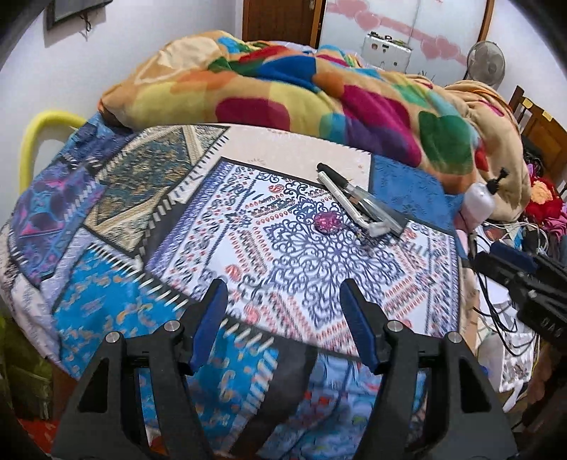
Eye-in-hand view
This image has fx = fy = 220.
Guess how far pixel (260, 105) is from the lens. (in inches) Approximately 13 inches.
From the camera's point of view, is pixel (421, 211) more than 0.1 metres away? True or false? True.
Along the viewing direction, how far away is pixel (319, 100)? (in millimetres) Approximately 342 millimetres.
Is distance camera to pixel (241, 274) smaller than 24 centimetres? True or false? True.
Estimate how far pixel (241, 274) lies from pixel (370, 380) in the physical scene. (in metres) Approximately 0.15 metres.
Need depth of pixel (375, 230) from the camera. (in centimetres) Approximately 19 centimetres.
